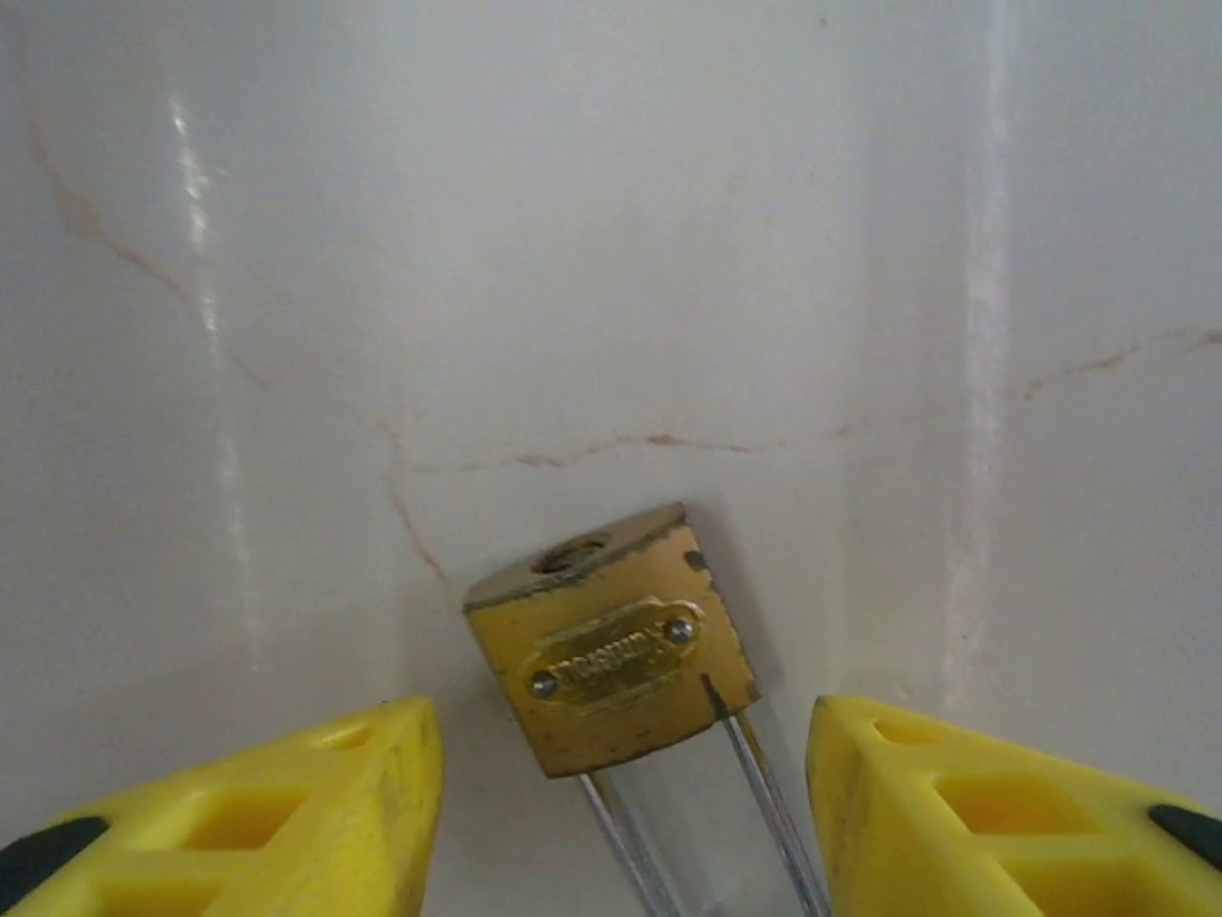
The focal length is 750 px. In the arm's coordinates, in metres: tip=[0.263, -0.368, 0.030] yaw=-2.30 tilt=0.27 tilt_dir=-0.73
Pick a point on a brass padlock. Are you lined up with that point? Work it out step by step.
Brass padlock: at (608, 639)
Spot straight below the gripper: (624, 736)
Gap right in the image ≈ -0.002 m
Gap up in the image ≈ 0.014 m
Image right, in the arm's axes = (cos(yaw), sin(yaw)) = (cos(-2.30), sin(-2.30)) = (-0.666, -0.746)
Image up, in the arm's axes = (-sin(yaw), cos(yaw)) = (0.746, -0.666)
Move = gap right · image right + gap up · image up = -0.002 · (-0.666, -0.746) + 0.014 · (0.746, -0.666) = (0.012, -0.008) m
Target = tip + move = (0.263, -0.368) + (0.012, -0.008) = (0.275, -0.376) m
Length of the move = √(0.012² + (-0.008)²) = 0.014 m
Lined up (within 0.02 m)? 0.014 < 0.02, so yes
